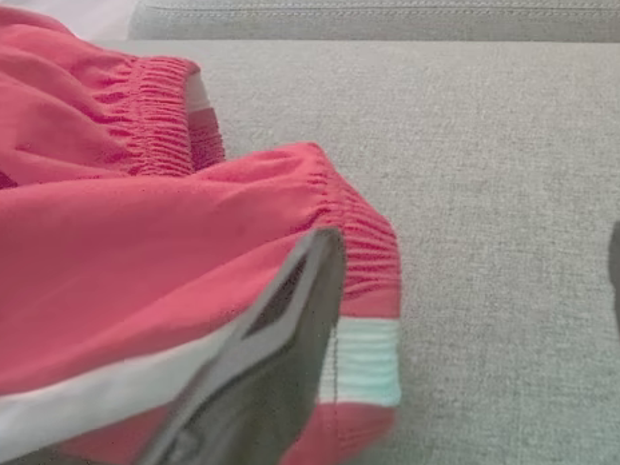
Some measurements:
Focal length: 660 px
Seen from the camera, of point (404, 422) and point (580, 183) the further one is point (580, 183).
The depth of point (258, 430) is 3.2 inches.
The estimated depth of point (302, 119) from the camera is 11.9 inches.
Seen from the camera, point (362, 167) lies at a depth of 10.3 inches.
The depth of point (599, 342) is 6.8 inches.
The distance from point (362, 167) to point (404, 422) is 4.6 inches.
